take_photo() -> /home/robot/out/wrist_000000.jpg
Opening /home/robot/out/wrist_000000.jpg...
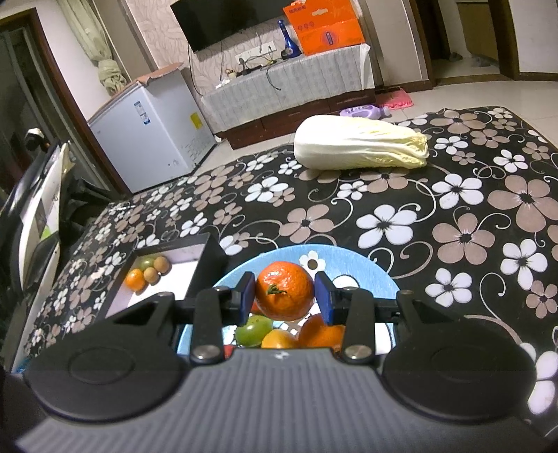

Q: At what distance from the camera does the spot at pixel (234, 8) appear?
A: 149.5 cm
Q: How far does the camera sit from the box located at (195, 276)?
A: 26.5 cm
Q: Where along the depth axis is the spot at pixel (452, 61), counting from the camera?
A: 207.6 cm
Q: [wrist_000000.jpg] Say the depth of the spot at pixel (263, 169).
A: 49.6 cm
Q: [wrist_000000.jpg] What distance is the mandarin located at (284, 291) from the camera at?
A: 13.2 cm
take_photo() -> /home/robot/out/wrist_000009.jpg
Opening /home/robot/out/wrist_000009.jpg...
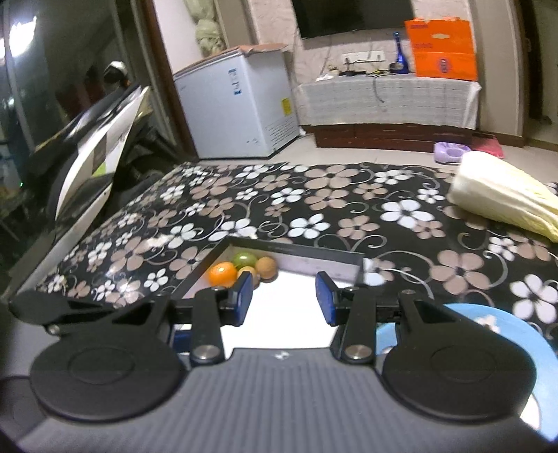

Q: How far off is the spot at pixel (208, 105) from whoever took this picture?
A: 188.8 cm
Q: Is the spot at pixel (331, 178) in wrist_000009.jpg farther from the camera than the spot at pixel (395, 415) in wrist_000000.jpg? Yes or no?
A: yes
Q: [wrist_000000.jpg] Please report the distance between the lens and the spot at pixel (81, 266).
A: 50.8 cm
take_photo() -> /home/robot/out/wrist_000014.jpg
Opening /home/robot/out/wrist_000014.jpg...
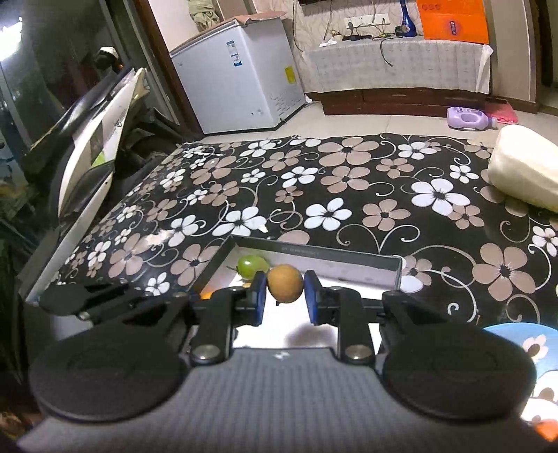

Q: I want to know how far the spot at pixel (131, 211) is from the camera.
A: 49.3 cm
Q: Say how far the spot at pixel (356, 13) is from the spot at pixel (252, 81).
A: 94.9 cm
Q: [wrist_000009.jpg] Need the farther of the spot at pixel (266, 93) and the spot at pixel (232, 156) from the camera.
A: the spot at pixel (232, 156)
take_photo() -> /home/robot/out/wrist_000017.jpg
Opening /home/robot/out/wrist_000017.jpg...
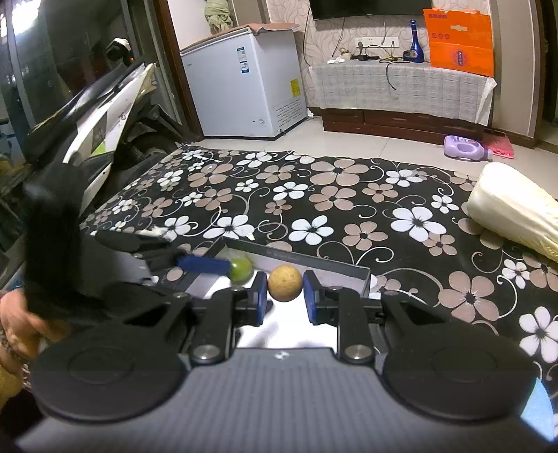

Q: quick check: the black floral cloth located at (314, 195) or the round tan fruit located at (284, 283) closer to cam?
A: the round tan fruit
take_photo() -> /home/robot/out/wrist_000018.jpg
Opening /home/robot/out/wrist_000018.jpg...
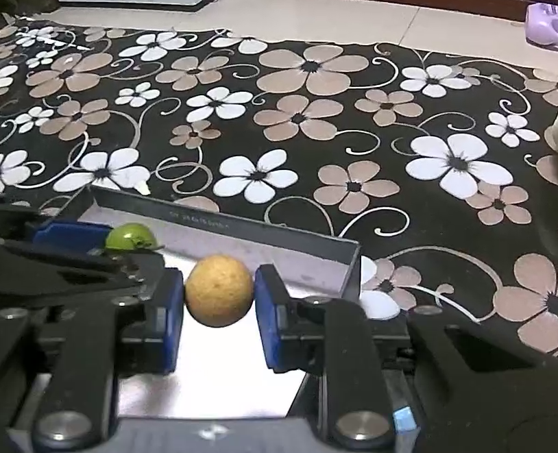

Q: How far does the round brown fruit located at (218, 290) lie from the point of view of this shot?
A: 13.3 cm
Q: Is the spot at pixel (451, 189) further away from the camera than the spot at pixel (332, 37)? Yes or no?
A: no
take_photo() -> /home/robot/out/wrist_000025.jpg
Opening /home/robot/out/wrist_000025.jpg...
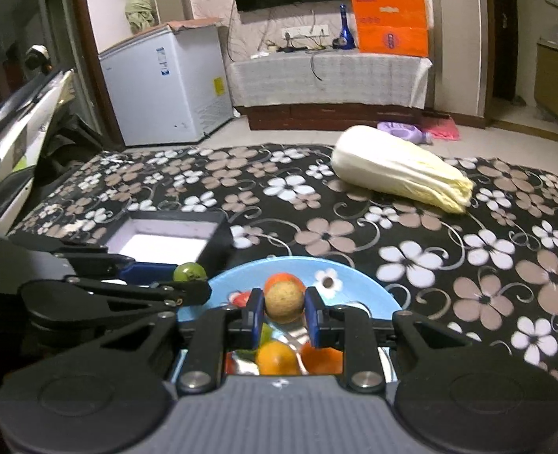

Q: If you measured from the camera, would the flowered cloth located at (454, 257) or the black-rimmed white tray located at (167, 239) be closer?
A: the flowered cloth
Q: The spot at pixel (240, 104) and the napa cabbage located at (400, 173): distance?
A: 216.8 cm
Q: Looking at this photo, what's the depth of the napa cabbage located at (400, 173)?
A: 34.7 cm
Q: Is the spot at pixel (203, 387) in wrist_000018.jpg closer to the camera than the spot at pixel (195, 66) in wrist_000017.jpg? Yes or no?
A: yes
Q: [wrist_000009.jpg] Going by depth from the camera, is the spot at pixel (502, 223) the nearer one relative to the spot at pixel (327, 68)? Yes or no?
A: yes
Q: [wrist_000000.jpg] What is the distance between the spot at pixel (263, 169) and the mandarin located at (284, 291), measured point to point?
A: 38.8 cm
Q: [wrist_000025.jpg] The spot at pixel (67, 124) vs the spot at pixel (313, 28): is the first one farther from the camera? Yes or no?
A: no
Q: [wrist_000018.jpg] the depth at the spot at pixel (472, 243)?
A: 28.9 cm
